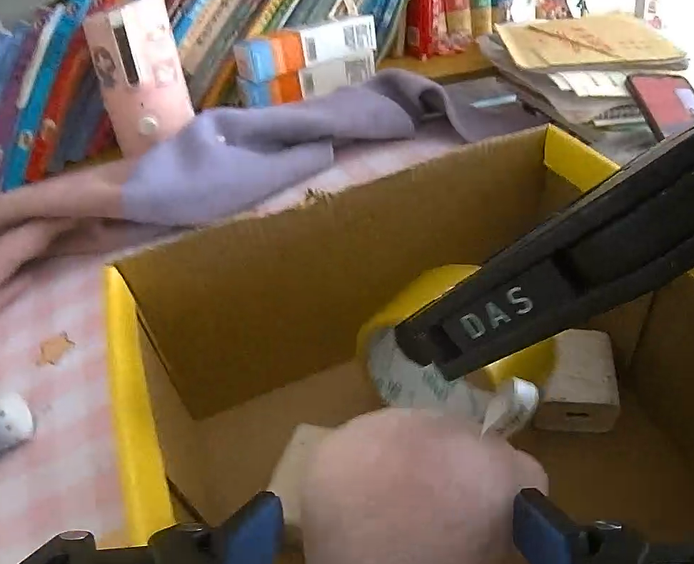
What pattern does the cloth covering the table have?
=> It has a pink and white checked pattern.
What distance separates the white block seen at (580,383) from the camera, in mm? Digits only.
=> 247
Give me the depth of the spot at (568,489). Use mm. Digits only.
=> 232
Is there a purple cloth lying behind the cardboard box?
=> Yes, a purple cloth is lying behind the box.
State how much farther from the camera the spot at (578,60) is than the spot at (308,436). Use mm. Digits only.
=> 209
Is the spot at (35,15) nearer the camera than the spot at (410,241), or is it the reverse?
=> spot at (410,241)
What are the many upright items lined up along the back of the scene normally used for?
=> They are books, which are normally used for reading.
